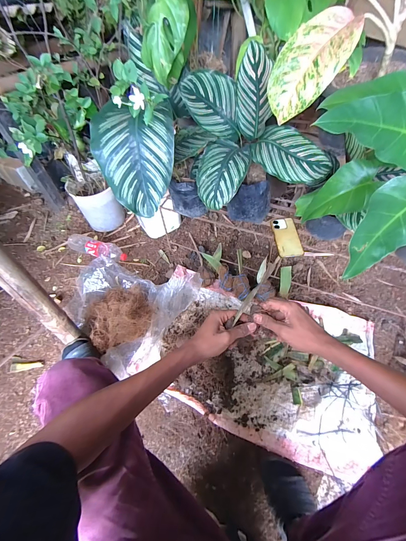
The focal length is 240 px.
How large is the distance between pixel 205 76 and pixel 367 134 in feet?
1.371

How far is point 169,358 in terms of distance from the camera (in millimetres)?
401

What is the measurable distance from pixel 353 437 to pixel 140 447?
0.660 meters

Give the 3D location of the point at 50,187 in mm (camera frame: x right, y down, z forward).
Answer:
(-868, -471, 1379)

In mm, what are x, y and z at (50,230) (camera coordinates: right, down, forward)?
(-890, -236, 1414)

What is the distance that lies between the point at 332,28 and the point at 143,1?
37.3 centimetres

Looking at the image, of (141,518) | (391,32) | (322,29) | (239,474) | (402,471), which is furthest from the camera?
(239,474)

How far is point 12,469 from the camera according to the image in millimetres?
256

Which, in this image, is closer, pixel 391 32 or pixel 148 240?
pixel 391 32

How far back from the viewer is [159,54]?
487mm

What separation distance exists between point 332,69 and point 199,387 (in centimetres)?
88.1

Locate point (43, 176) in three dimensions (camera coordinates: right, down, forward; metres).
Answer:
(-0.872, -0.514, 1.325)

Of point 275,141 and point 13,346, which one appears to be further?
point 13,346

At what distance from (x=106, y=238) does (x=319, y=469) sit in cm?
131.3

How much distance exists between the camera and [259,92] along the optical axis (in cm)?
59.0

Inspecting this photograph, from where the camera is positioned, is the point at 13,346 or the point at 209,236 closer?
the point at 13,346

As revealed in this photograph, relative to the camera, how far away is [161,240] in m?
1.275

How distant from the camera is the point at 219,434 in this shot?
0.736m

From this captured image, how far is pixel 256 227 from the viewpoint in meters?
1.285

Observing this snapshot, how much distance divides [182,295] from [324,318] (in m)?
0.554

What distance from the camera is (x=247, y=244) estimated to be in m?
1.215

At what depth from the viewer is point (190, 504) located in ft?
1.338

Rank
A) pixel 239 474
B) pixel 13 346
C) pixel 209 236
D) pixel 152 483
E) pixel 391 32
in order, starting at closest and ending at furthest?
pixel 152 483 → pixel 391 32 → pixel 239 474 → pixel 13 346 → pixel 209 236
